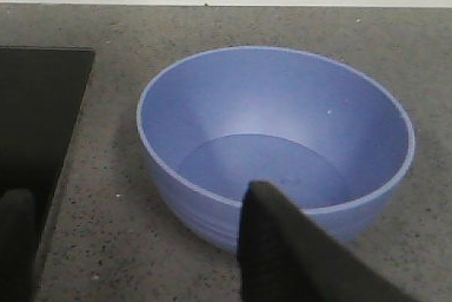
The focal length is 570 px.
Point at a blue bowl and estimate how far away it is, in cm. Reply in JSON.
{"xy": [276, 140], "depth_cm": 39.8}
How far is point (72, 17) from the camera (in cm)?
59.2
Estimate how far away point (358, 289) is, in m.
0.076
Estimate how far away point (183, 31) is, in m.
0.562
